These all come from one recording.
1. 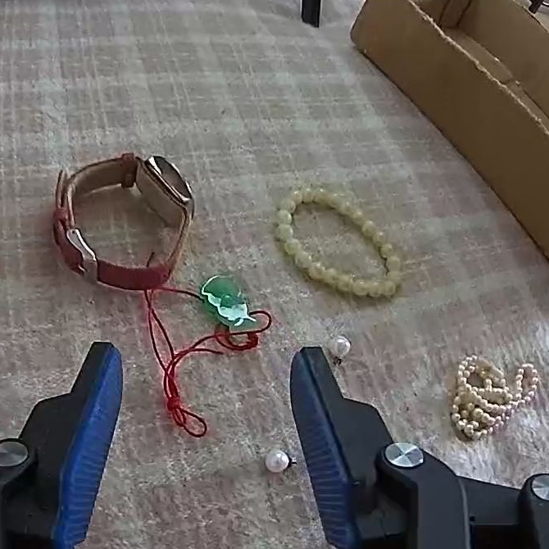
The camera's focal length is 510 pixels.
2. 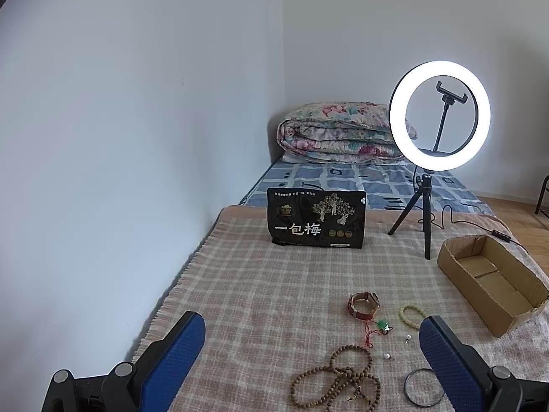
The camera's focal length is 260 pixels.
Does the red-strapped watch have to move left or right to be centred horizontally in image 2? Left.
